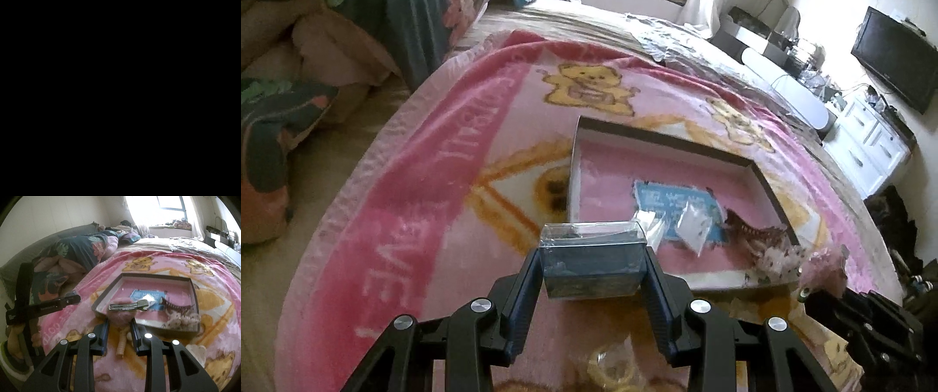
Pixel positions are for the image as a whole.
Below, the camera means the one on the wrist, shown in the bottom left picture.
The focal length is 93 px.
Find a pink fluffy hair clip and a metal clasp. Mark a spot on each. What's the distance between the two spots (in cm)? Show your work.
Pink fluffy hair clip: at (120, 316), depth ≈ 10.0 cm
Metal clasp: at (128, 307), depth ≈ 10.5 cm
Difference in the image plane ≈ 1.3 cm
Depth difference = 10.5 − 10.0 = 0.5 cm
Straight-line distance = √(difference in the image plane² + depth difference²) = √(1.3² + 0.5²) = 1.4 cm
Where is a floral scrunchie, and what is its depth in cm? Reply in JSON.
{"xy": [183, 317], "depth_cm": 16.8}
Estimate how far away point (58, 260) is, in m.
0.526
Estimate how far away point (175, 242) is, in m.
0.885
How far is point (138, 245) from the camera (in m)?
1.015
